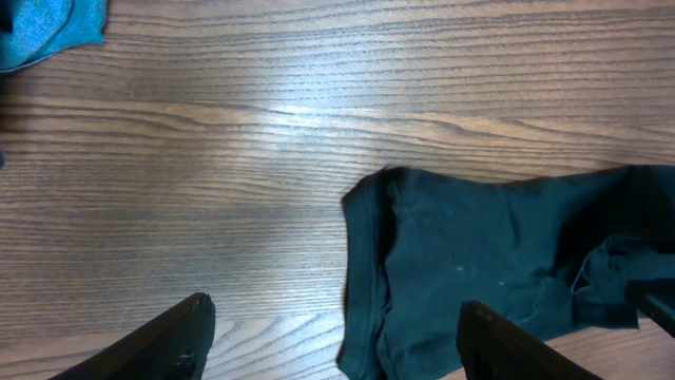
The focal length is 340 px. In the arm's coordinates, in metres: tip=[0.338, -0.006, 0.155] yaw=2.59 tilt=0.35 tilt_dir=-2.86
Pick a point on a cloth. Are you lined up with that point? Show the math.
Cloth: at (533, 247)
Going straight down, the gripper lands at: (283, 193)
Gap right in the picture ≈ 0.216 m
Gap up in the picture ≈ -0.055 m
Picture right, in the arm's axes = (cos(yaw), sin(yaw)) = (cos(2.59), sin(2.59)) = (-0.852, 0.524)
Picture up, in the arm's axes = (-sin(yaw), cos(yaw)) = (-0.524, -0.852)
Move = gap right * picture right + gap up * picture up = 0.216 * (-0.852, 0.524) + (-0.055) * (-0.524, -0.852) = (-0.155, 0.160) m
New position = tip + move = (0.338, -0.006) + (-0.155, 0.160) = (0.183, 0.154) m
Length of the move = sqrt((-0.155)^2 + 0.160^2) = 0.223 m
Lined up (within 0.02 m)? 0.223 >= 0.02, so no
